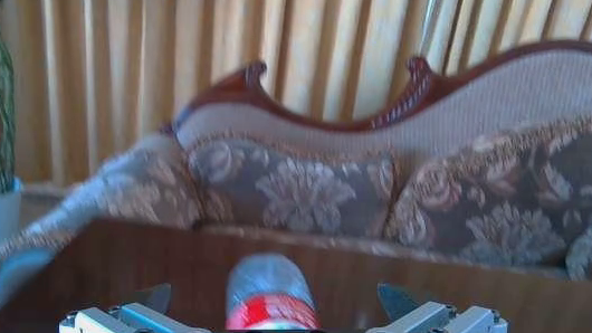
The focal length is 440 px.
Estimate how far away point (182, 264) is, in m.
0.439
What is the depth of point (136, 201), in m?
1.126
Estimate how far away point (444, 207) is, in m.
1.355
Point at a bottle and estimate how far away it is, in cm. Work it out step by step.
Position in the image: (267, 289)
Edge pixels: (227, 291), (309, 291)
Apparent size = 309 − 227 = 82 px
Actual size ≈ 6.3 cm
Depth = focal length × actual size ÷ apparent size = 440 × 6.3 ÷ 82 = 33.8 cm
